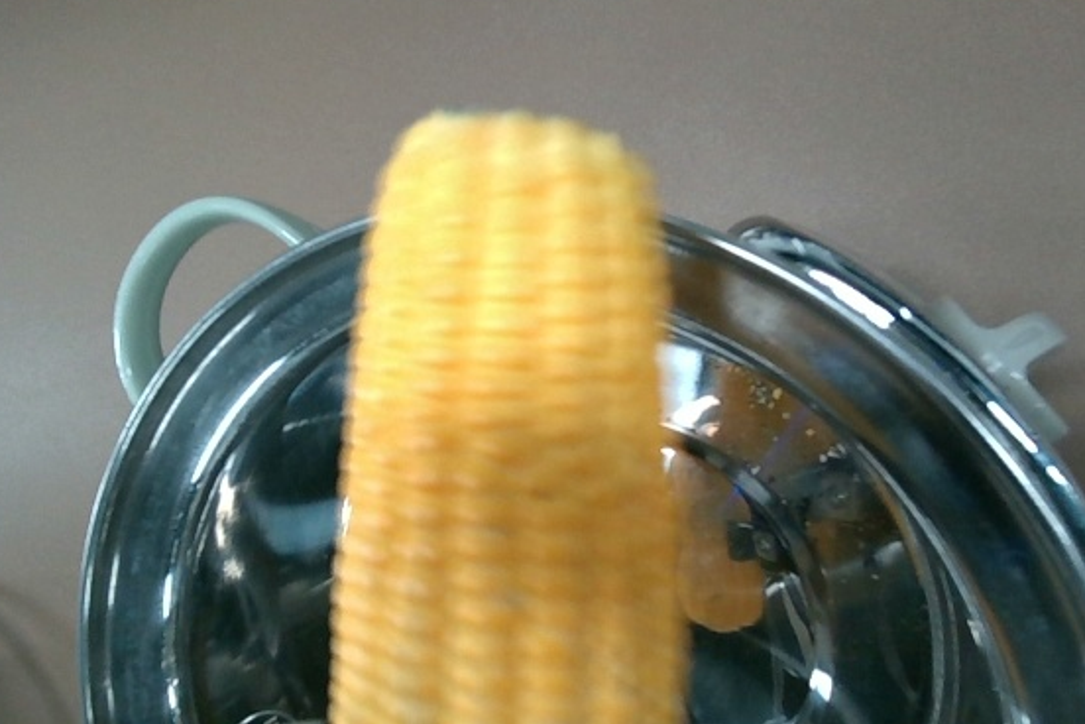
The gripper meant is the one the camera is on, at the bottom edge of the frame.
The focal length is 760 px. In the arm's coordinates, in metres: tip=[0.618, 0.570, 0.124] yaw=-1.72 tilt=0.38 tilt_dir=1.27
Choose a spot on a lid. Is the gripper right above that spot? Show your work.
Lid: pixel (905, 589)
Spot straight below the gripper: (667, 557)
Gap right in the picture ≈ 0.075 m
Gap up in the picture ≈ 0.022 m, after correcting for the viewing angle (in raw pixels, the point is below the landing spot)
Picture right, in the arm's axes = (cos(yaw), sin(yaw)) = (cos(-1.72), sin(-1.72)) = (-0.149, -0.989)
Picture up, in the arm's axes = (-sin(yaw), cos(yaw)) = (0.989, -0.149)
Move = gap right × picture right + gap up × picture up = 0.075 × (-0.149, -0.989) + 0.022 × (0.989, -0.149) = (0.011, -0.077) m
New position = tip + move = (0.618, 0.570) + (0.011, -0.077) = (0.629, 0.493) m
Distance to move = √(0.011² + (-0.077)²) = 0.078 m
Lined up (within 0.02 m)? 0.078 ≥ 0.02, so no
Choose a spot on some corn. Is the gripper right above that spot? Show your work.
Corn: pixel (512, 667)
Spot straight below the gripper: (667, 557)
Gap right in the picture ≈ 0.027 m, after correcting for the viewing angle (in raw pixels, the point is left of the landing spot)
Gap up in the picture ≈ 0.031 m, after correcting for the viewing angle (in raw pixels, the point is below the landing spot)
Picture right, in the arm's axes = (cos(yaw), sin(yaw)) = (cos(-1.72), sin(-1.72)) = (-0.149, -0.989)
Picture up, in the arm's axes = (-sin(yaw), cos(yaw)) = (0.989, -0.149)
Move = gap right × picture right + gap up × picture up = 0.027 × (-0.149, -0.989) + 0.031 × (0.989, -0.149) = (0.027, -0.031) m
New position = tip + move = (0.618, 0.570) + (0.027, -0.031) = (0.645, 0.539) m
Distance to move = √(0.027² + (-0.031)²) = 0.041 m
Lined up (within 0.02 m)? 0.041 ≥ 0.02, so no
